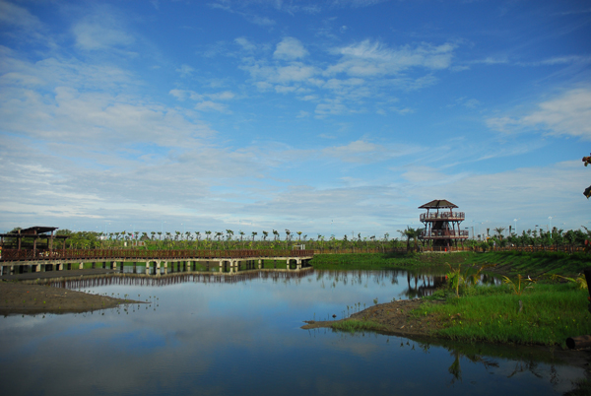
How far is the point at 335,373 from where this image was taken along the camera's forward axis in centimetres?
1297

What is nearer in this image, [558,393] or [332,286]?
[558,393]

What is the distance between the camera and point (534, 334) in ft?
48.2

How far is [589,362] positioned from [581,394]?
3322 millimetres

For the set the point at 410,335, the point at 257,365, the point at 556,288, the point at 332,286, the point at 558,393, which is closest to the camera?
the point at 558,393

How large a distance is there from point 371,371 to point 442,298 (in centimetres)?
1174

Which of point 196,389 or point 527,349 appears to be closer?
point 196,389

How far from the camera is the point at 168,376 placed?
12969 mm

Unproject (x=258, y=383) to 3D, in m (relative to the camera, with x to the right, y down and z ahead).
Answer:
(-1.28, 6.45, 12.34)

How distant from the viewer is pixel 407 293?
31047 millimetres

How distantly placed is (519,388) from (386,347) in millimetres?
5407

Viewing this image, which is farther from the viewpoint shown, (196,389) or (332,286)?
(332,286)

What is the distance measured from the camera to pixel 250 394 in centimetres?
1151

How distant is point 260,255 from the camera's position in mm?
61312

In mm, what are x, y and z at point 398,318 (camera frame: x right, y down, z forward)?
(5557, 6514, 19172)

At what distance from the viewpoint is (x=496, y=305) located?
1766cm

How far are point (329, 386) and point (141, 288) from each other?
28.7 meters

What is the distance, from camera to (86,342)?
659 inches

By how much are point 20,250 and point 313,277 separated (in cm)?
3461

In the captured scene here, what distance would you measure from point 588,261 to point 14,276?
56.5 meters

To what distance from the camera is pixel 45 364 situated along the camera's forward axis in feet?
45.9

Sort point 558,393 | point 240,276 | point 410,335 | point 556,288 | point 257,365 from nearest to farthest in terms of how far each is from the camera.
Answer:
point 558,393
point 257,365
point 410,335
point 556,288
point 240,276

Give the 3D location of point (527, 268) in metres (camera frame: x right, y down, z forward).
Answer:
(27.56, 8.37, 42.19)
